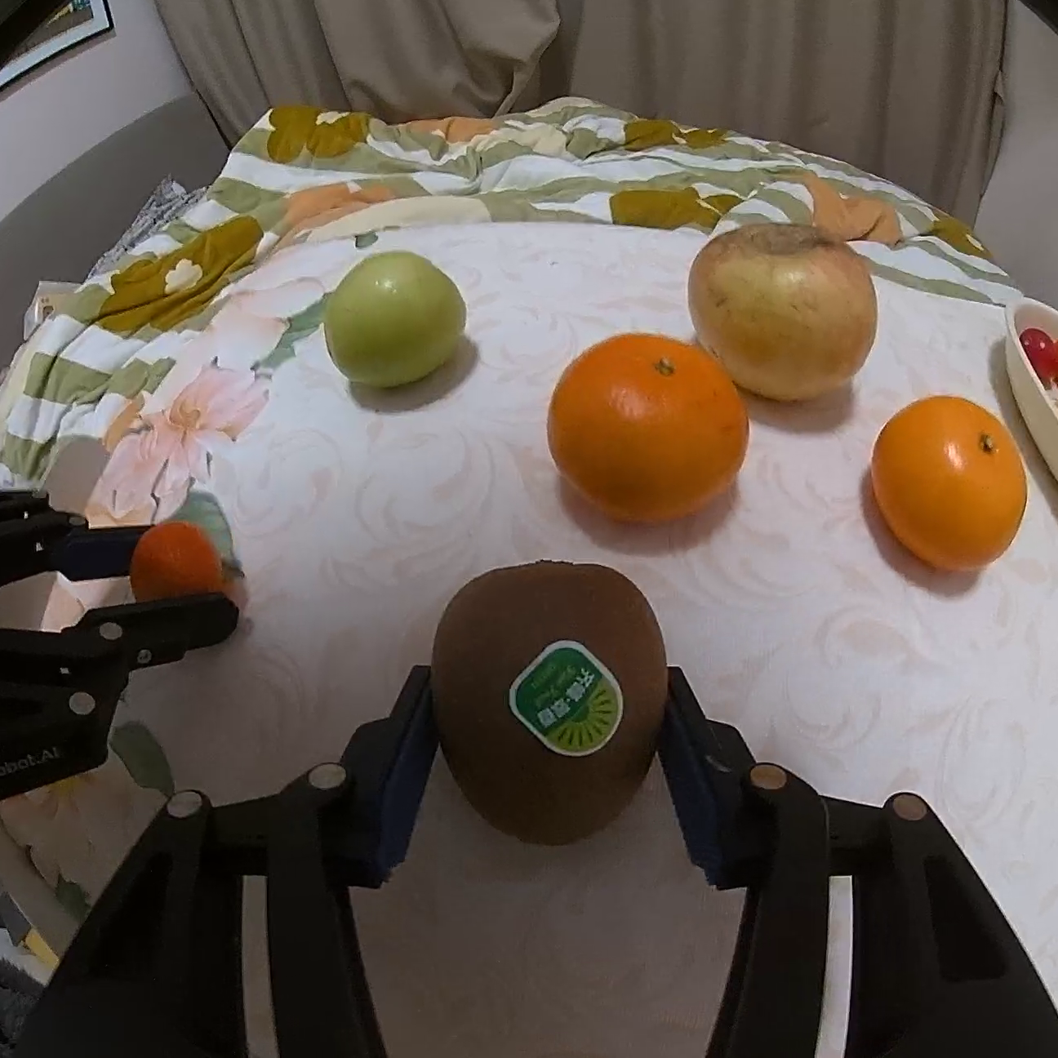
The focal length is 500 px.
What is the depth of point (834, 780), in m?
0.111
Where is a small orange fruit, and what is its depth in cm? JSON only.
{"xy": [648, 425], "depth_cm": 11.9}
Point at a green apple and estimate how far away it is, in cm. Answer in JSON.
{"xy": [394, 318], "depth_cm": 15.4}
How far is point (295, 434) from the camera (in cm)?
18.3
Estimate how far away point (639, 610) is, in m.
0.105
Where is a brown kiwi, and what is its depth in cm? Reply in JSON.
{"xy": [540, 794], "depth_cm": 9.0}
